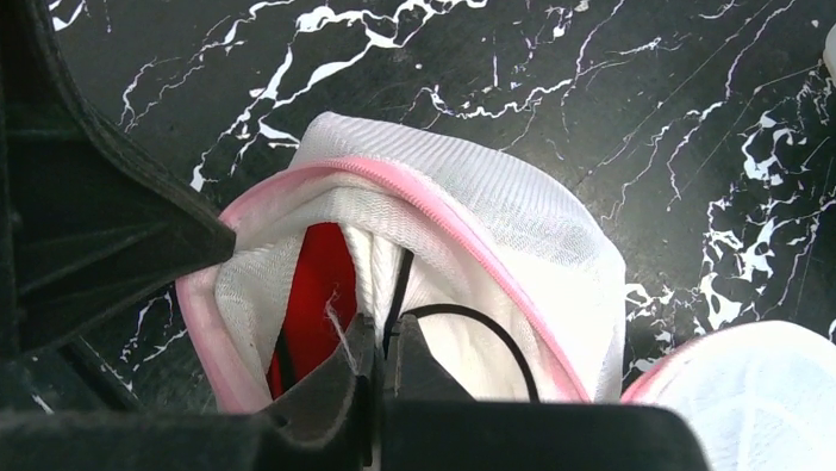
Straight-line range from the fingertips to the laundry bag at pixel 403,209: 34 millimetres.
